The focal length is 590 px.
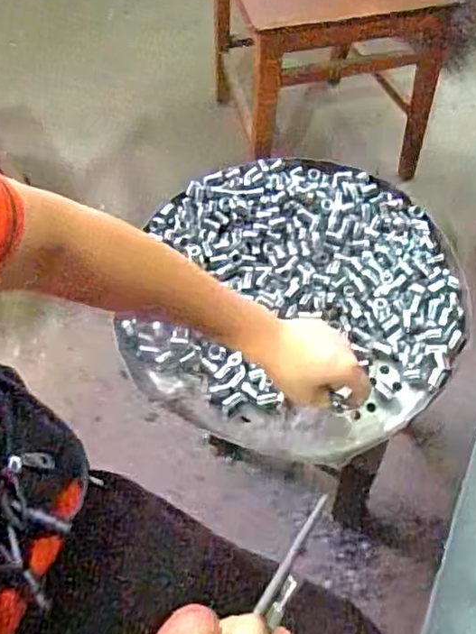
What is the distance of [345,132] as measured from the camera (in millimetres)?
1394

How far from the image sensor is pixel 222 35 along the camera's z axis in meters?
1.263

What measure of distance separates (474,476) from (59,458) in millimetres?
292

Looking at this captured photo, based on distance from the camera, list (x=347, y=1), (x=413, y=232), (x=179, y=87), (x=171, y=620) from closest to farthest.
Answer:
(x=171, y=620), (x=413, y=232), (x=347, y=1), (x=179, y=87)

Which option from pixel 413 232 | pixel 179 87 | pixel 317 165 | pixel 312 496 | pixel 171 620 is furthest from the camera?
pixel 179 87

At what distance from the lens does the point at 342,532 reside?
0.937 m

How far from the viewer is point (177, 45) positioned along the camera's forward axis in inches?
52.98

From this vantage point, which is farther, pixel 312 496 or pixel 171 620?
pixel 312 496

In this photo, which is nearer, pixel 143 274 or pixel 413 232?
pixel 143 274

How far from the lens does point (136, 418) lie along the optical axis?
1.045 metres

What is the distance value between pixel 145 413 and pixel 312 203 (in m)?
0.489

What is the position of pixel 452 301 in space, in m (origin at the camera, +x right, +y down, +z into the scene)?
(0.242, -0.022, 0.659)

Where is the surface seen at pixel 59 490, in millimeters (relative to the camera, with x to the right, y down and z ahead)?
(-124, 114, 474)

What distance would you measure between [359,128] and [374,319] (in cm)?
87.7

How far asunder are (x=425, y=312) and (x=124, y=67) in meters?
1.121

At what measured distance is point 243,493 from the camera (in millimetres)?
981

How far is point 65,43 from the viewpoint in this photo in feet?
4.695

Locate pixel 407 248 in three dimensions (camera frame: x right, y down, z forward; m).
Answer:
(0.203, -0.085, 0.687)

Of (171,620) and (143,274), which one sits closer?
(171,620)

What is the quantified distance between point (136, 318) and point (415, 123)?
3.060 feet

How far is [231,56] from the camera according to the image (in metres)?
1.286

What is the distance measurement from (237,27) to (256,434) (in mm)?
964

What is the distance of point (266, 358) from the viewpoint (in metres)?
0.520
